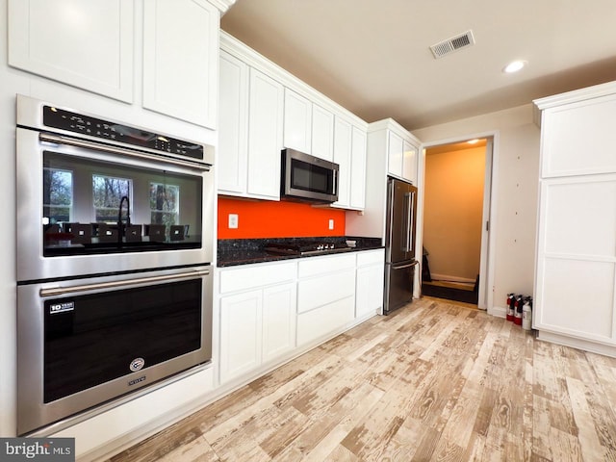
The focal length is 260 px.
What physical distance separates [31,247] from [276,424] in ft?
4.75

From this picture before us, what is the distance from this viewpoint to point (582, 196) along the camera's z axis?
2.46 m

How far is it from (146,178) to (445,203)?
5796mm

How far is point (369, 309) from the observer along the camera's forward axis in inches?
122

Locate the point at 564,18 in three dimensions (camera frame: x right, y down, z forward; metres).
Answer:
(1.87, -1.55, 1.90)

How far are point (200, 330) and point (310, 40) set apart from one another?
2.38 m

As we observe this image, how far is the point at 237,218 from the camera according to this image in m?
2.40

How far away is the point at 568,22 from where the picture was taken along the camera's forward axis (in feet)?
6.34

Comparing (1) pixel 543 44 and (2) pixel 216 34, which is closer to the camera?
(2) pixel 216 34

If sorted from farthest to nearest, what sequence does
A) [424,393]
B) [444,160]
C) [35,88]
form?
[444,160]
[424,393]
[35,88]

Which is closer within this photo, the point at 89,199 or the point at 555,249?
the point at 89,199

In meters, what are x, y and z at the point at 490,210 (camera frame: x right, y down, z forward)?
(2.50, -0.28, 3.56)

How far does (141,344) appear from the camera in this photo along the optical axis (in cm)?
129

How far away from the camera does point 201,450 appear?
1.31 metres

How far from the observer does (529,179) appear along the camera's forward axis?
128 inches

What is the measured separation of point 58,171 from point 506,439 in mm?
2519

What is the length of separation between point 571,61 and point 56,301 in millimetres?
4129

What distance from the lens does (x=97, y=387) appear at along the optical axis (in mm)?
1159

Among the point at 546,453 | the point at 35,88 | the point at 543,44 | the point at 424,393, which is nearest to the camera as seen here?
the point at 35,88

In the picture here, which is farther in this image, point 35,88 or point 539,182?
point 539,182

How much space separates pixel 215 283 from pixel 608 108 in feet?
12.0

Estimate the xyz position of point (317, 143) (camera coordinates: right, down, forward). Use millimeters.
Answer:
(94, -893, 2666)

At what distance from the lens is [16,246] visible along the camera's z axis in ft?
3.15
